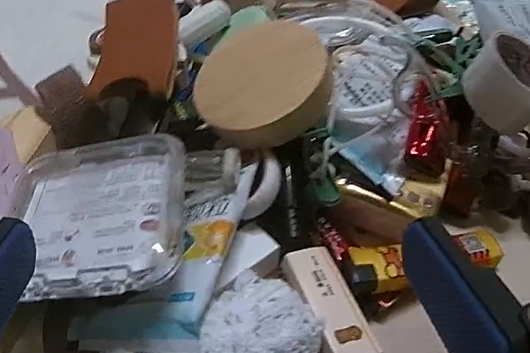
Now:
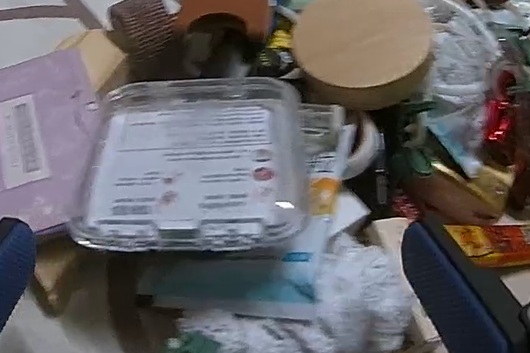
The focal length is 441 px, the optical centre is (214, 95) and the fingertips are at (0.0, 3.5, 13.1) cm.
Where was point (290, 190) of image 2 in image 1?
[163, 236]
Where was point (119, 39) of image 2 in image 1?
[45, 113]
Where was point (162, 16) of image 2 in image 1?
[78, 88]
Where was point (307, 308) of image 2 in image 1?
[192, 344]
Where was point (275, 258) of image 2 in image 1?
[162, 299]
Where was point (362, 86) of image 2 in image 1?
[255, 126]
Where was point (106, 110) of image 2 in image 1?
[27, 181]
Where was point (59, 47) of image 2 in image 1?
out of view
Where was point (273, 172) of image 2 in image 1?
[158, 222]
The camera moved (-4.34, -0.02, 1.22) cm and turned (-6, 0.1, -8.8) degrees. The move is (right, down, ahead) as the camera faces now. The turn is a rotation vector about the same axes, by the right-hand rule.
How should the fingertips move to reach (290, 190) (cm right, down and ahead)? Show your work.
Match in image 1: (163, 236)
Lens distortion: small
Without the rotation = (163, 236) rotated by (6, -0.1, 8.8) degrees = (147, 178)
Parallax in x = 147 − 290 = -143 px
Pixels from centre = 147 − 214 = -67 px
Depth = (focal length × move right − pixels from centre × move ahead) ÷ parallax = (441 × (-4.34) − (-67) × 1.22) ÷ (-143) = (-1913.94 − (-81.74)) ÷ (-143) = -1832.2 ÷ (-143) = 12.8 cm
Right of the camera = (x − centre x) × depth ÷ focal length = (290 − 214) × 12.8 ÷ 441 = 2.2 cm
Down from the camera = (y − centre y) × depth ÷ focal length = (190 − 95) × 12.8 ÷ 441 = 2.8 cm
From the fingertips = (right, down, depth) − fingertips = (2.2, 2.8, 12.8) − (0.0, 3.5, 13.1) = (2.2, -0.7, -0.3) cm
Is that point where the fingertips would close? maybe
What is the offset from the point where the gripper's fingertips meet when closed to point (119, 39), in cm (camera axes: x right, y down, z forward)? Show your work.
Match in image 1: (45, 113)
Lens distortion: too large to triangulate
Depth ≈ 21.0 cm
Right of the camera ≈ -4.6 cm
Down from the camera ≈ -2.8 cm
From the fingertips = (right, down, depth) − fingertips = (-4.6, -2.8, 21.0) − (0.0, 3.5, 13.1) = (-4.6, -6.3, 7.9) cm
Is that point where the fingertips would close? no
